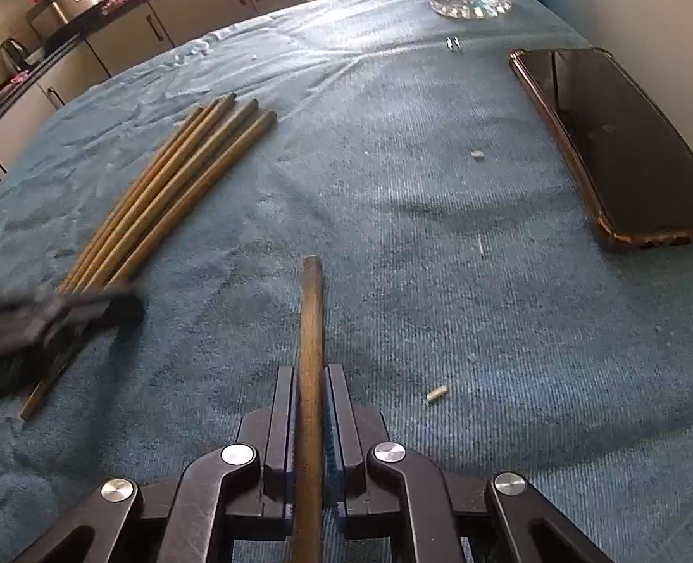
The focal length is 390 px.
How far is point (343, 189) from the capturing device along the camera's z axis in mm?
182

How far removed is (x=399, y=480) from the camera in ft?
0.24

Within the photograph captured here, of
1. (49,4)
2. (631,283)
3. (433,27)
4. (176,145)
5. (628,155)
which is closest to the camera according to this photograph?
(631,283)

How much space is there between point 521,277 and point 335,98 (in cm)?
16.8

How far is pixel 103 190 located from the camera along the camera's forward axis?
25.0 centimetres

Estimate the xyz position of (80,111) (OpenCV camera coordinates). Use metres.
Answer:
(-0.368, -0.243, 0.414)

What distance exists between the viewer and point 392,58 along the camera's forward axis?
0.816 ft

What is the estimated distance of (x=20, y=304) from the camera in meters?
0.13

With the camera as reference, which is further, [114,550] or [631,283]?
[631,283]

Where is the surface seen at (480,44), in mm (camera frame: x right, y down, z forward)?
(105, -175, 239)

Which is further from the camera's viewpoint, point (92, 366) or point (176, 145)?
point (176, 145)

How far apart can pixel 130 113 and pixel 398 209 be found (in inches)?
12.74

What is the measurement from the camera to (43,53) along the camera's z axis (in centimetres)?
109.4

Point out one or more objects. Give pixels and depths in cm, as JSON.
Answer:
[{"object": "black phone", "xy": [622, 150], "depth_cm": 14.4}, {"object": "blue cloth", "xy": [438, 245], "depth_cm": 15.2}, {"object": "single chopstick", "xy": [312, 321], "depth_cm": 13.7}]

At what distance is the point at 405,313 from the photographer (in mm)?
139

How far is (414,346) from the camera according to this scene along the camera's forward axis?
0.13m

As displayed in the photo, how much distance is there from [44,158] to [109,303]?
37.8 cm

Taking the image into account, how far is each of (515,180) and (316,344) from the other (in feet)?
0.38
